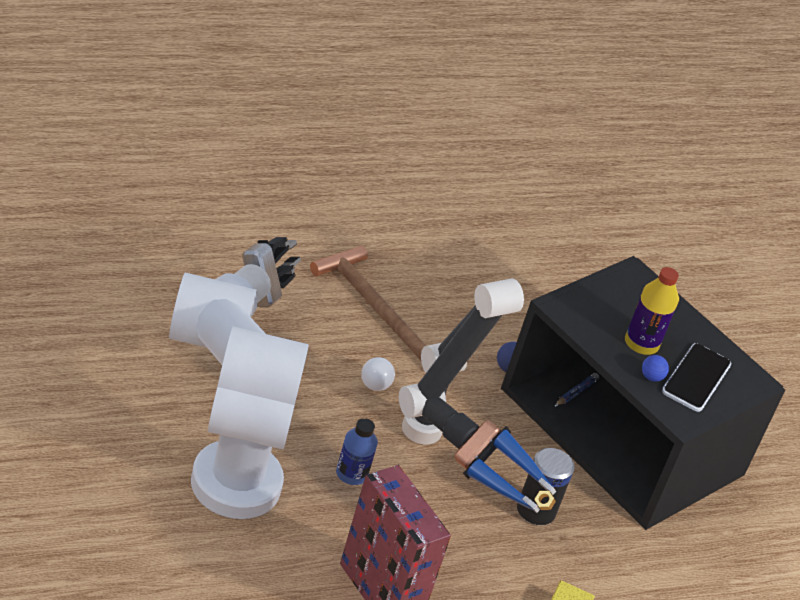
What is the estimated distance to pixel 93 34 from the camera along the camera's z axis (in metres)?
3.95

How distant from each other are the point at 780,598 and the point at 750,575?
61 mm

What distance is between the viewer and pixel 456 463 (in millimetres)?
3293

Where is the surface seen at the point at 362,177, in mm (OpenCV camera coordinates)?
(-72, -234, 3797)

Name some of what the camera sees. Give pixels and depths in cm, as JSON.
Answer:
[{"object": "can", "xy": [556, 477], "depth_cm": 314.8}, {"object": "box", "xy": [394, 540], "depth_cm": 291.7}]

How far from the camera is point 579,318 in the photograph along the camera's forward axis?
10.832 feet

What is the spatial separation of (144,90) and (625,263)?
40.84 inches

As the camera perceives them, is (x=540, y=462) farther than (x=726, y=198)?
No

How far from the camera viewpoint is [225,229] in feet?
11.82

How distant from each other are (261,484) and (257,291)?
13.25 inches

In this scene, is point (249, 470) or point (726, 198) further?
point (726, 198)

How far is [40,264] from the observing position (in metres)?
3.44

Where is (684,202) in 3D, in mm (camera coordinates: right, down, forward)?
(565, -194, 3953)

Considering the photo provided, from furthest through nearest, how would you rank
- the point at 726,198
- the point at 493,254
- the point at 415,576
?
the point at 726,198 → the point at 493,254 → the point at 415,576

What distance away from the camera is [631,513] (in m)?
3.29

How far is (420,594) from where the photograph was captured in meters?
2.97

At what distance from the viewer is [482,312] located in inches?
119.13

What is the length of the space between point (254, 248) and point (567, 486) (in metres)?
0.65
